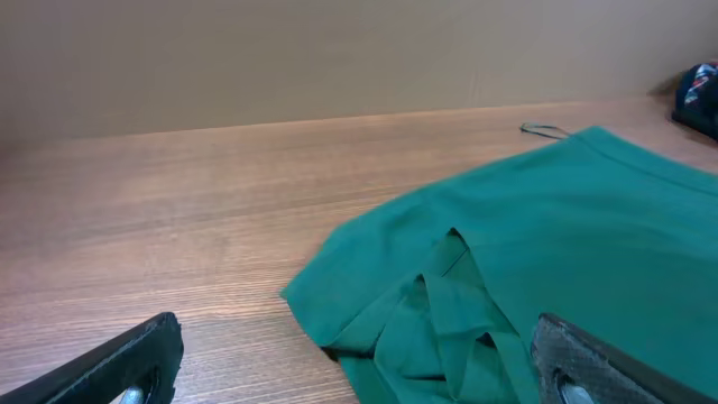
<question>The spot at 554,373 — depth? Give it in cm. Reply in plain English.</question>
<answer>The camera is separated from the spot at 554,373 by 8.5cm.</answer>
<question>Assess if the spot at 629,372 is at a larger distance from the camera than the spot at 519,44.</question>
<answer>nope</answer>
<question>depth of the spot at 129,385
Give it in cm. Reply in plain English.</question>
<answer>The camera is separated from the spot at 129,385 by 7.5cm.</answer>
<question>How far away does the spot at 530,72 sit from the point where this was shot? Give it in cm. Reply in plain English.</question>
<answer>The distance from the camera to the spot at 530,72 is 58.9cm.</answer>
